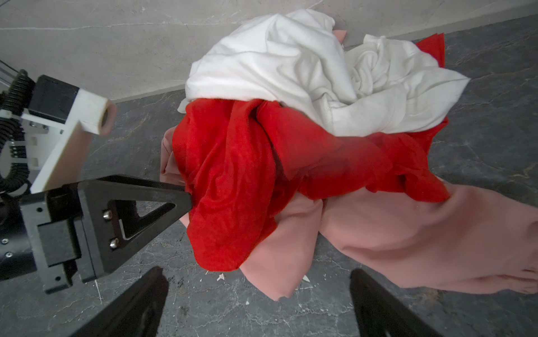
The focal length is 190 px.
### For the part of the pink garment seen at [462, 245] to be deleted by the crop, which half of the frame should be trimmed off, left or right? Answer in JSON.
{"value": "right"}

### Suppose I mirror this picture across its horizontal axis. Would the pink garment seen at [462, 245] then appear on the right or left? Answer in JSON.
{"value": "right"}

